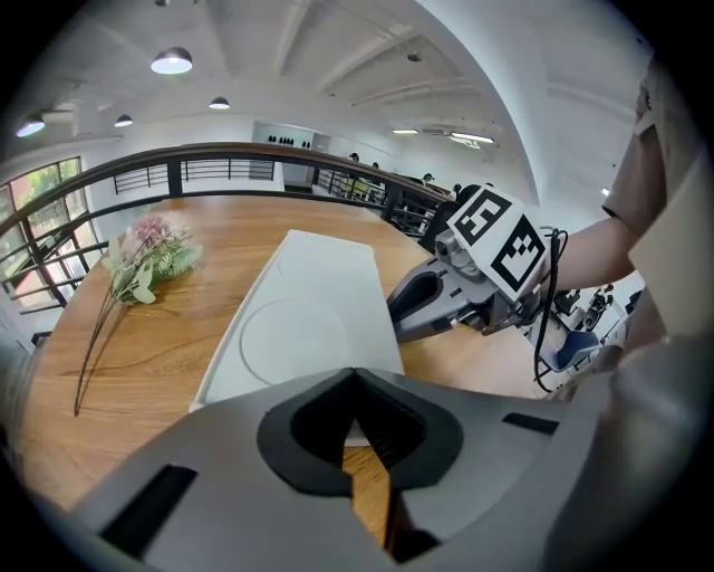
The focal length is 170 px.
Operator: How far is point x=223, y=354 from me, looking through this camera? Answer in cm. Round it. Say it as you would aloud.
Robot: Nine centimetres.
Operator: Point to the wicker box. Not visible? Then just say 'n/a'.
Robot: n/a
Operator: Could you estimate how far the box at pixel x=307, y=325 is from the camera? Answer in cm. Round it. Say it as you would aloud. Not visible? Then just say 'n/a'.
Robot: Fourteen centimetres.
